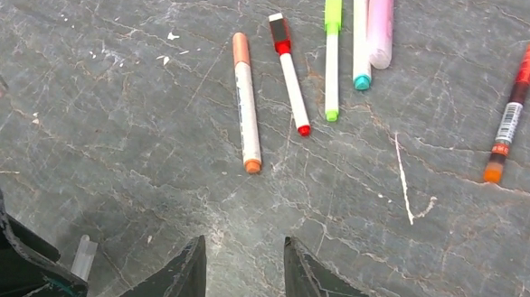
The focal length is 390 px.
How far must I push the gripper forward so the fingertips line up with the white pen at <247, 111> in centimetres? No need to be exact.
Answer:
About 16 centimetres, forward only.
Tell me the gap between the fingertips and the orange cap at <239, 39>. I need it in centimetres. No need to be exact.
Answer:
Something like 23 centimetres.
